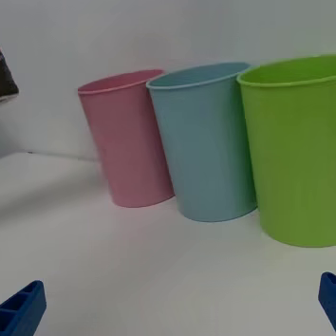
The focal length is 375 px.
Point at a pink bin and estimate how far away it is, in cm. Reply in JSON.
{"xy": [128, 137], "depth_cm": 61.8}
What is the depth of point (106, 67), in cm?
74.9
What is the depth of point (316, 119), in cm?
39.6
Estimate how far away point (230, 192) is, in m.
0.566
